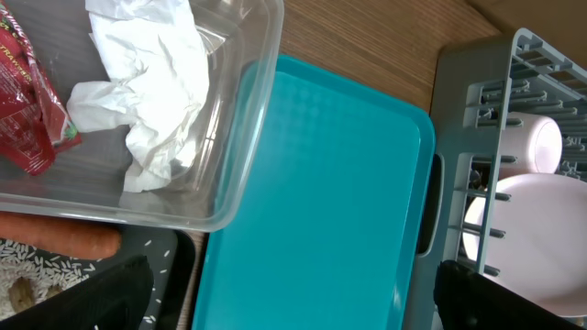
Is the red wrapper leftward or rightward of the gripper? left
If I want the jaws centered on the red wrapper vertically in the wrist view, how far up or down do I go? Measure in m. up 0.002 m
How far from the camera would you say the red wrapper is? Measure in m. 0.215 m
